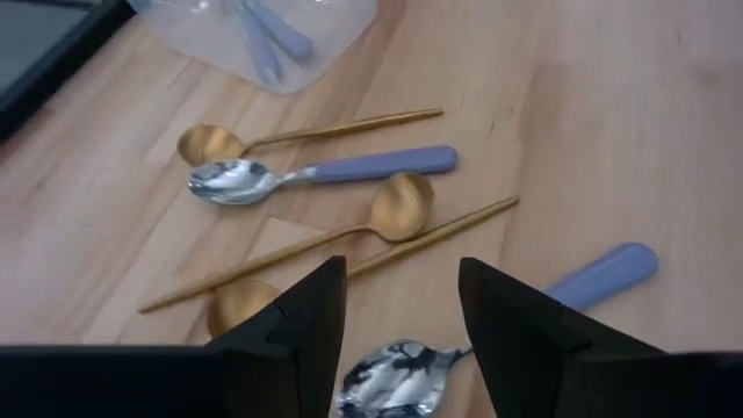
Q1. Which side of the image, left or right, is farther from the gold spoon at (210, 144)?
A1. right

Q2. Seen from the camera, in which direction would pushing the lilac handle at (430, 160) sideways first bring it nearer to the pale blue handle at (625, 266): left or right?
A2. right

Q3. If this photo were flipped upside down, would the pale blue handle at (625, 266) appear below the lilac handle at (430, 160)?
A3. no

Q4. A pointer held at the gold spoon at (210, 144) should indicate the lilac handle at (430, 160). Which way in the image does it aim horizontally, right or left?
A4. right

